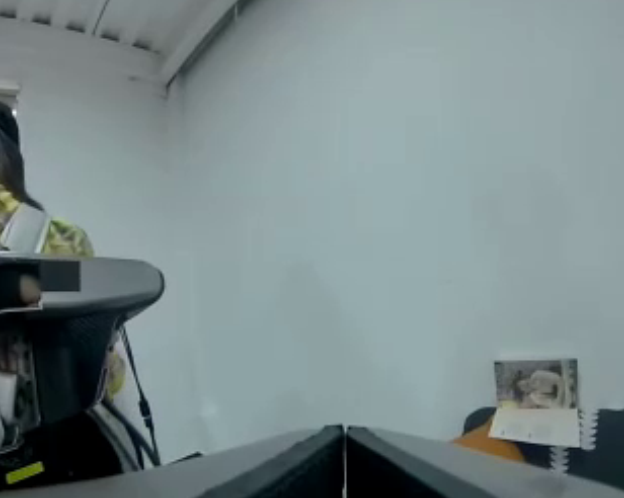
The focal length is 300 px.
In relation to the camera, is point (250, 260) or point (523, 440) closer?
point (523, 440)

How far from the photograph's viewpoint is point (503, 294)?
2.320ft

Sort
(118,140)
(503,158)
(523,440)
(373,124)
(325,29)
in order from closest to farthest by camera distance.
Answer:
(523,440) < (503,158) < (373,124) < (325,29) < (118,140)

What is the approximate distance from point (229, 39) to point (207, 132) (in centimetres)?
59.6

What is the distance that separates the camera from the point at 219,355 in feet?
5.255

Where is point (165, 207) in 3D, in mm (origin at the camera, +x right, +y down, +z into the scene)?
(-968, -285, 1951)

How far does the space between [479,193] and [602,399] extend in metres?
0.642

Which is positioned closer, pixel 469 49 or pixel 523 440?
pixel 523 440

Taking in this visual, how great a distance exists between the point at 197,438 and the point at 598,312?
7.027ft

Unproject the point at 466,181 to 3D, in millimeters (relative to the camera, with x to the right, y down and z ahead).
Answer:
(430, -200, 790)

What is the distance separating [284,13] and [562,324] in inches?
68.50

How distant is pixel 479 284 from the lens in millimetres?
753

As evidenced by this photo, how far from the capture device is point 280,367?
4.206 ft

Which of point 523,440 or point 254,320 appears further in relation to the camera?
point 254,320

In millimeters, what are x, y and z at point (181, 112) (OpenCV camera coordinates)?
(-911, -957, 2011)

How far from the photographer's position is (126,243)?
174.7 cm

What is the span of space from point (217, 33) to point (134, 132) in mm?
842

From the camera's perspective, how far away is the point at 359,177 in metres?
1.035

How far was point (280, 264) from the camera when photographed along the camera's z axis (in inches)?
50.76

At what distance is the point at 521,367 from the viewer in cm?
64.2

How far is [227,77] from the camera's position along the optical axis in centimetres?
165.6

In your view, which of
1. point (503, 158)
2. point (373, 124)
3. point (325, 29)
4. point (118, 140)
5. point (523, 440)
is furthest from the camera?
point (118, 140)

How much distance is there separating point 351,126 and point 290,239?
1.632 feet
